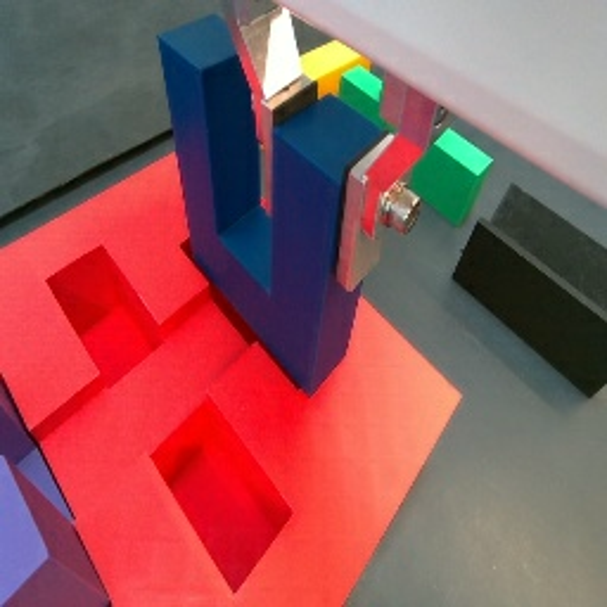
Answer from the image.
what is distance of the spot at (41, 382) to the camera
Roughly 17.9 cm from the viewpoint.
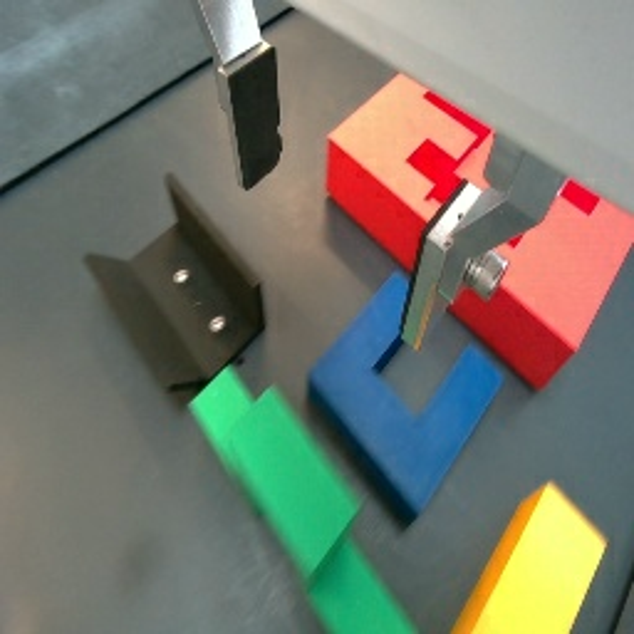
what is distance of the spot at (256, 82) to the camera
Roughly 13.4 cm from the viewpoint.
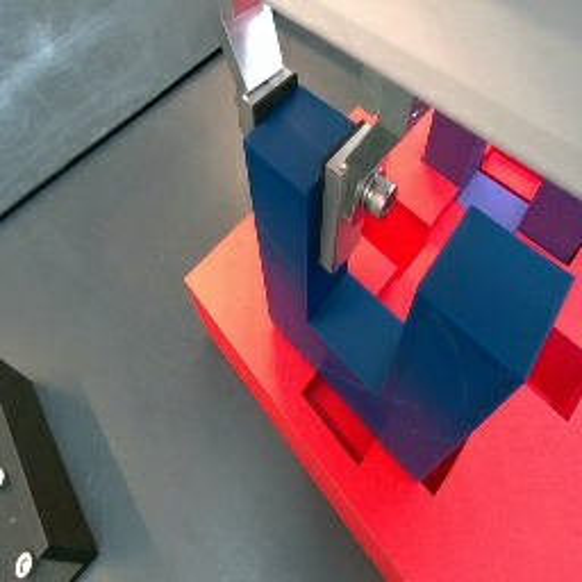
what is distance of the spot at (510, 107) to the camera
Roughly 6.1 cm from the viewpoint.
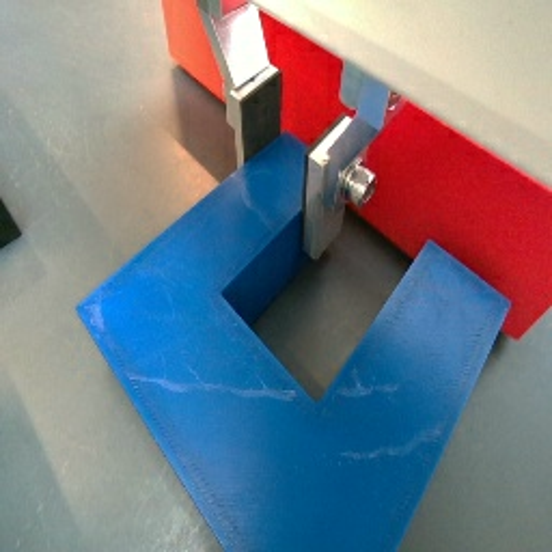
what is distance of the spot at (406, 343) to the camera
Roughly 11.0 cm from the viewpoint.
